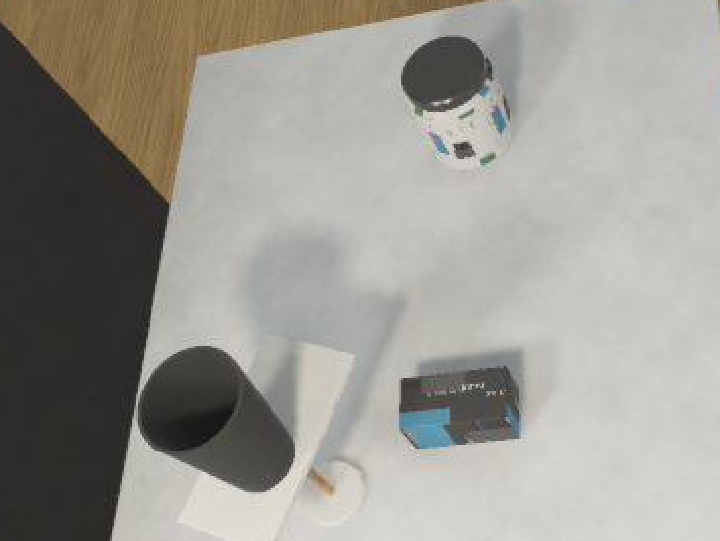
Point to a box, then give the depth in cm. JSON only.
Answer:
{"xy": [459, 408], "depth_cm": 93.6}

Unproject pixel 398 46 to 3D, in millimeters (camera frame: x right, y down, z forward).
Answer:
(42, -243, 1233)

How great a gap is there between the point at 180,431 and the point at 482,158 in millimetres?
428

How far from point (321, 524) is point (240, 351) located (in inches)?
8.17

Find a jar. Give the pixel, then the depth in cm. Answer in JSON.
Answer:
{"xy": [457, 103], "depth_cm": 103.1}

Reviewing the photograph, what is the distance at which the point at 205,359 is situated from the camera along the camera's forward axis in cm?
81.1

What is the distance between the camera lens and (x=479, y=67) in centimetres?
103.4

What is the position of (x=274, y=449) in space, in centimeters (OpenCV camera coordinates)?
(-6.2, 13.0, 82.7)

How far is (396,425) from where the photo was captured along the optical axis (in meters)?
1.005

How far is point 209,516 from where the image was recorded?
2.841 feet

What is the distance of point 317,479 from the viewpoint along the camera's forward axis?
0.955 metres

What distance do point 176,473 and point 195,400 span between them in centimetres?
24.8

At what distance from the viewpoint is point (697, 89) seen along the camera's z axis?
1065 mm

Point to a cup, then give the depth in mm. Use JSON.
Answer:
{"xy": [201, 410], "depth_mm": 848}

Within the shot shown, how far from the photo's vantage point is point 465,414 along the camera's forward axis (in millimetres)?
932

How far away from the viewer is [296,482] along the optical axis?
2.799ft
